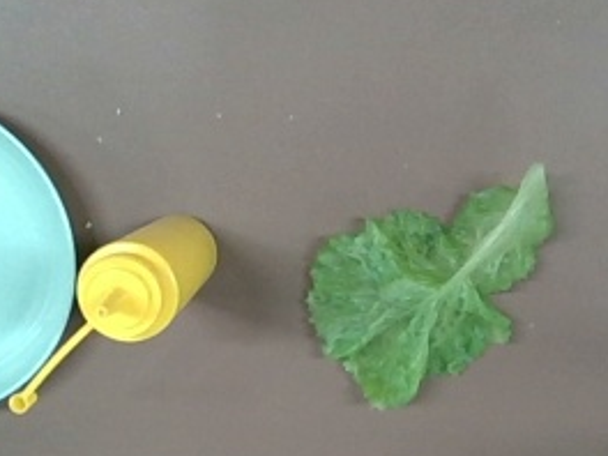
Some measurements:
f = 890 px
Prompt: Compared with 81 mm, is the green lettuce leaf wider? (Y/N)
Response: Y

Prompt: Where the yellow squeeze bottle is the reference, is the green lettuce leaf right or left of it in the photo?
Response: right

